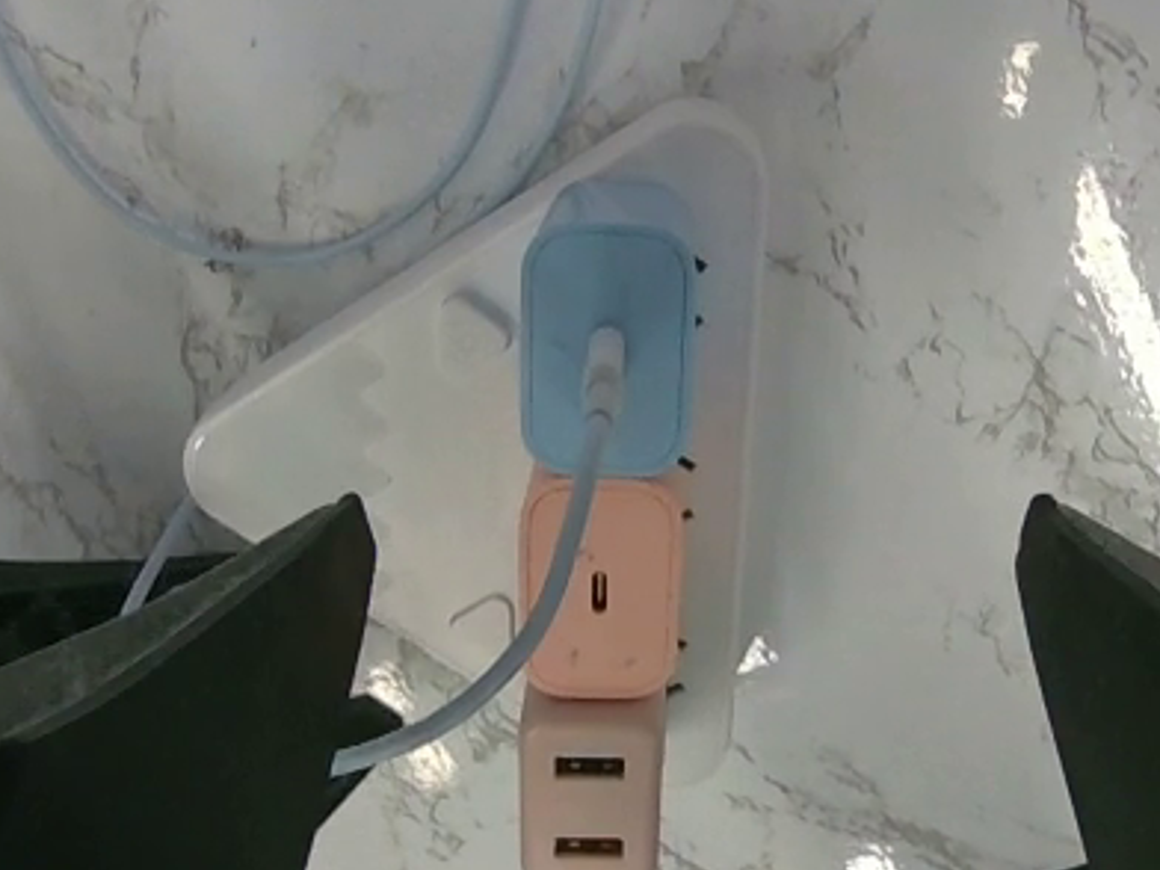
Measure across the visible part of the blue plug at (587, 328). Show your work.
True size ≈ 2.7 cm
Edge pixels: (522, 328), (693, 328)
Size in pixels = 693 − 522 = 171 px
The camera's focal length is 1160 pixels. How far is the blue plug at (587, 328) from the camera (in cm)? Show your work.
Depth = focal length × true size / size in pixels = 1160 × 2.7 / 171 = 18.3 cm
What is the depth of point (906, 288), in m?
0.248
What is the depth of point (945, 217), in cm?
24.2
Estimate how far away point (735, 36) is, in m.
0.238
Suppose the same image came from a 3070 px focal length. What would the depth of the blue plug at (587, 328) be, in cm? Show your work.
Depth = focal length × true size / size in pixels = 3070 × 2.7 / 171 = 48.5 cm
